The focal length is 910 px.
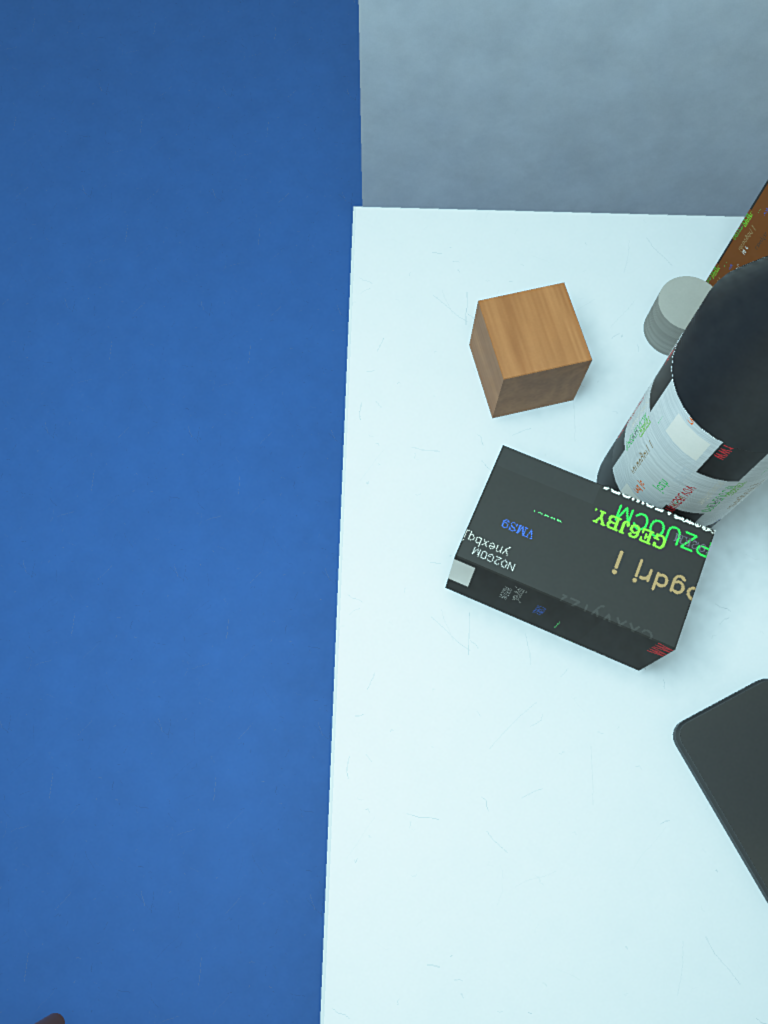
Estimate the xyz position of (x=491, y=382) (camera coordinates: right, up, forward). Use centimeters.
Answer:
(6.5, 7.9, 55.3)

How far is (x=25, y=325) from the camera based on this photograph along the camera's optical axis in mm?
1470

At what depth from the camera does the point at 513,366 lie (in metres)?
0.525

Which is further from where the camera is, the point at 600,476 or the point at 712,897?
the point at 600,476

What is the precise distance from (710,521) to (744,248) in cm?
17.9

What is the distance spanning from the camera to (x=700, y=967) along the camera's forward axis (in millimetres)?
472

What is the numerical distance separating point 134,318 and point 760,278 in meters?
1.269

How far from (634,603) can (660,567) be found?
0.025 meters

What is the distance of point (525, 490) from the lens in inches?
19.09

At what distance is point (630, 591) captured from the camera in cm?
46.7

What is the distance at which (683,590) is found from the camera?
0.468 m

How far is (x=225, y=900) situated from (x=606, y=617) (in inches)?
36.24

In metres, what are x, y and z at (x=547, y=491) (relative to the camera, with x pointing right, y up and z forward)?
(0.087, 0.011, 0.485)

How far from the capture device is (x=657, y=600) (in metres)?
0.466

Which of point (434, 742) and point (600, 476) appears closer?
point (434, 742)

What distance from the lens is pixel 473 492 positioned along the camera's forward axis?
0.557m

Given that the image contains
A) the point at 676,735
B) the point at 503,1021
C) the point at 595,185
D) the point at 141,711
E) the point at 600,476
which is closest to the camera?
the point at 503,1021
